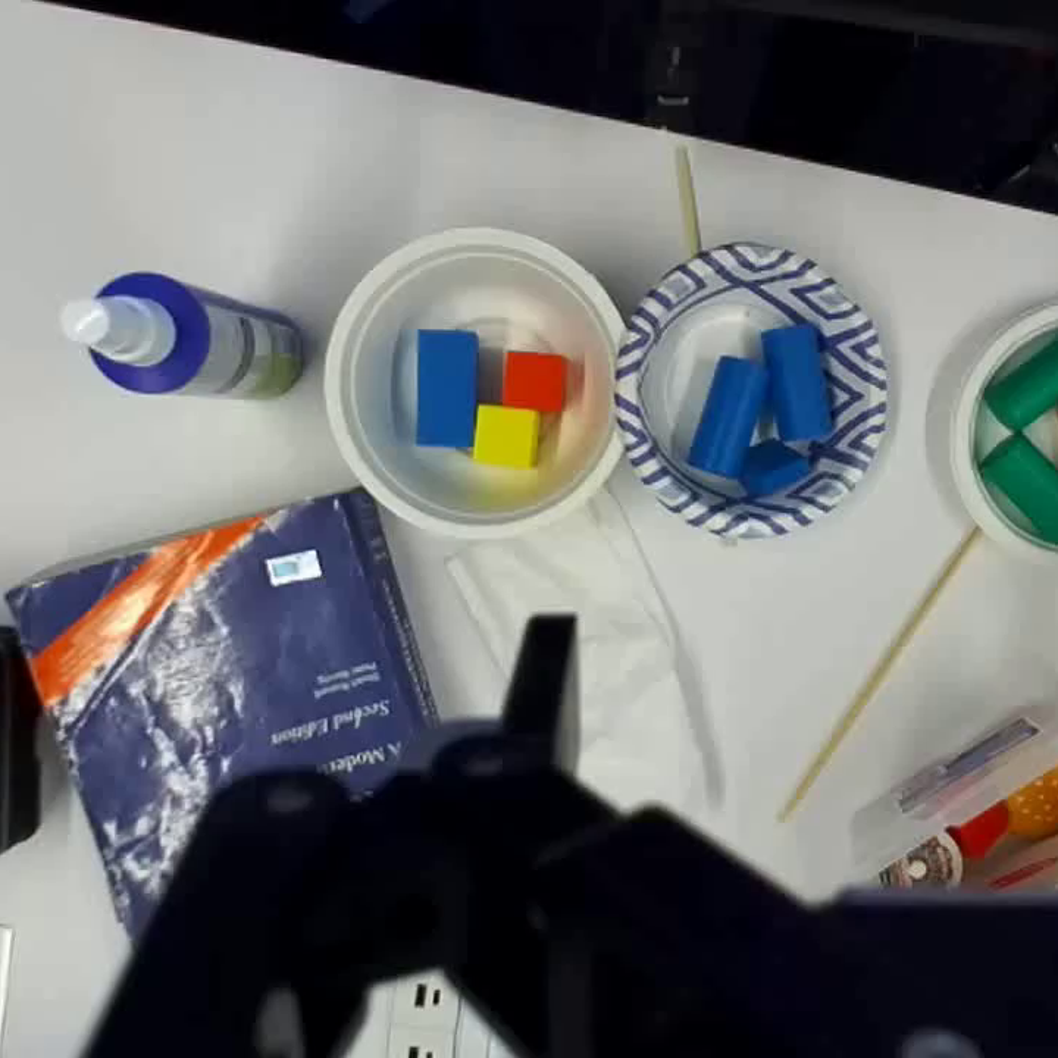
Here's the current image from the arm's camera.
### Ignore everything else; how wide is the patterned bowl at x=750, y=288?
approx. 15.2 centimetres

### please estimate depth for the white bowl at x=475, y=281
approx. 57.8 centimetres

